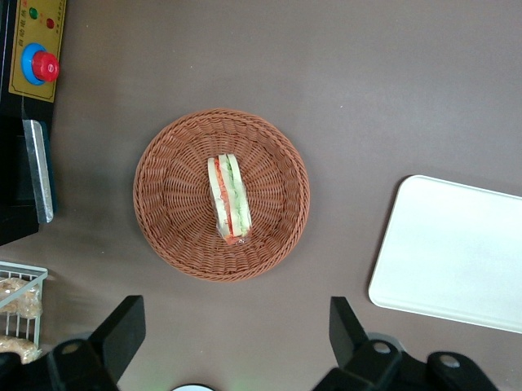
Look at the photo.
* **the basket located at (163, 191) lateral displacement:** Left by 16 cm
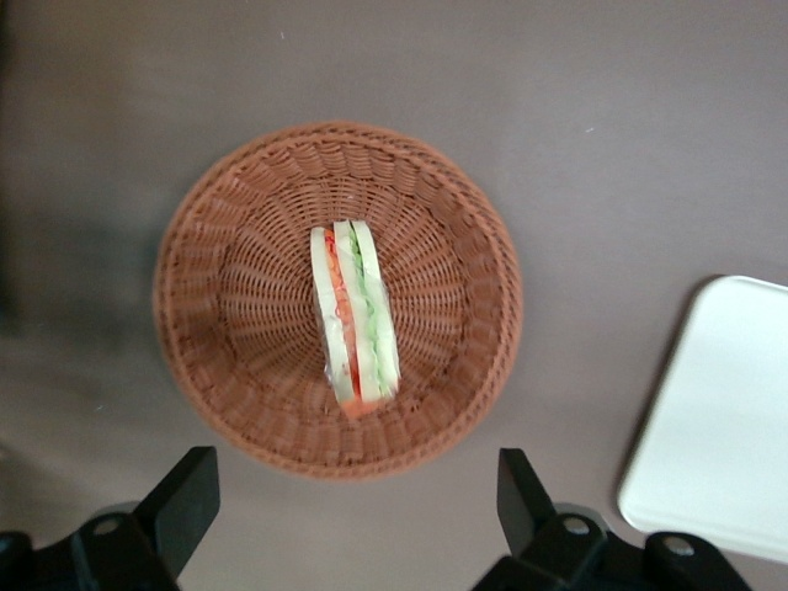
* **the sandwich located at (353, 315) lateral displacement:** Left by 2 cm
